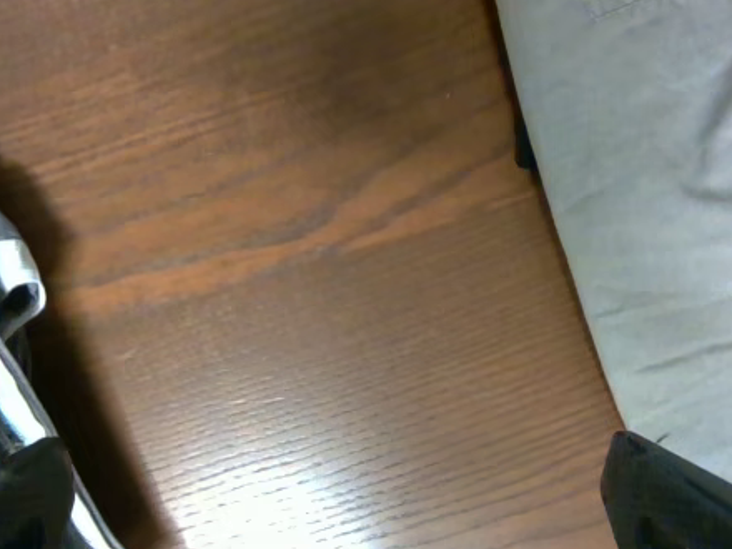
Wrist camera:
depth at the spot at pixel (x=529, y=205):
274mm
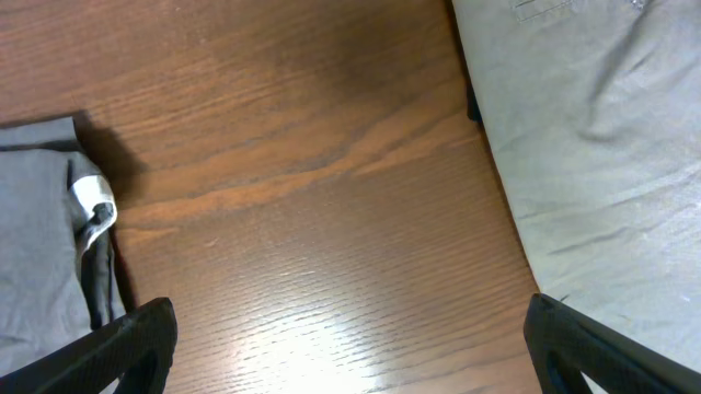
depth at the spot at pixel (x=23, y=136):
270mm
